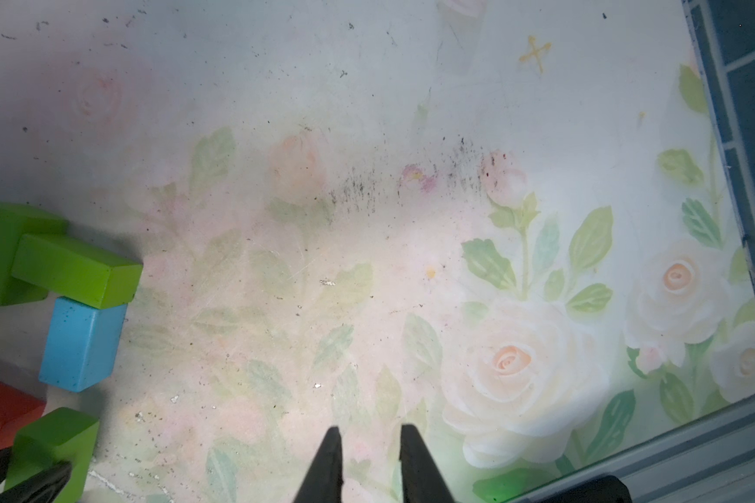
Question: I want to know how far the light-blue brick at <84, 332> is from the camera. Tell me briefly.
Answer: 204 mm or so.

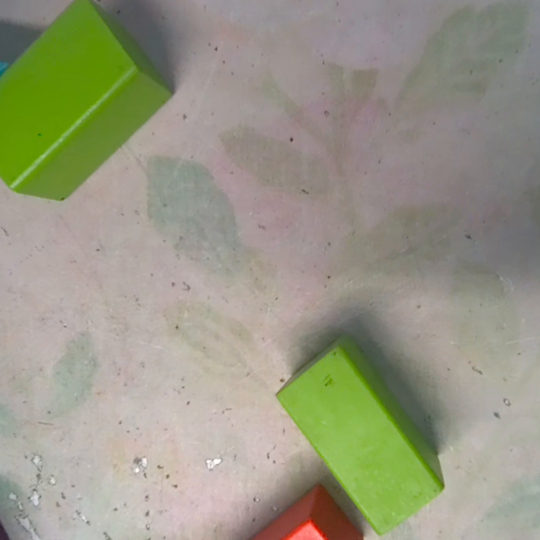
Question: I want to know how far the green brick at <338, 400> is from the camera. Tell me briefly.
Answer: 182 mm or so.

